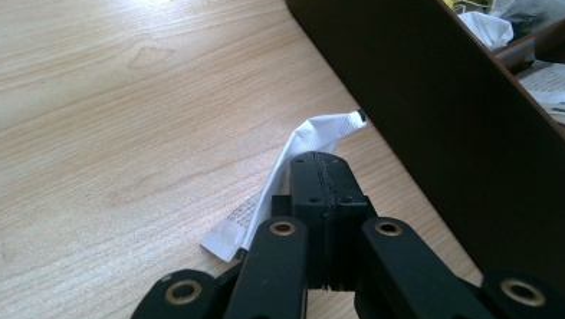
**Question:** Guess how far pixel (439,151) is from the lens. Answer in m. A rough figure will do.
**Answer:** roughly 0.12 m

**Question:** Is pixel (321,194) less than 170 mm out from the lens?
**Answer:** yes

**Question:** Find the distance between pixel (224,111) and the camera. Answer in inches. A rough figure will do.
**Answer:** roughly 6 in

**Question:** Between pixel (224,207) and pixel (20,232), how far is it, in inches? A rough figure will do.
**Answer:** roughly 3 in

